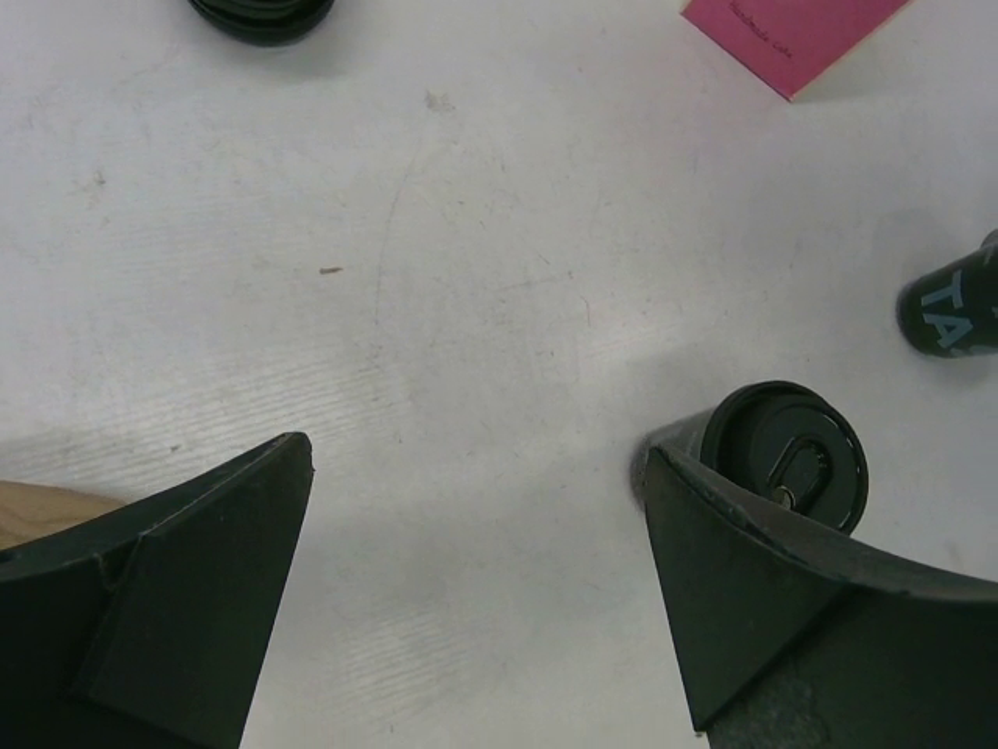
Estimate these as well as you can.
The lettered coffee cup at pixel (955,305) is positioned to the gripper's right.
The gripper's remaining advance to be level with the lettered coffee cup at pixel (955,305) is 225 millimetres.
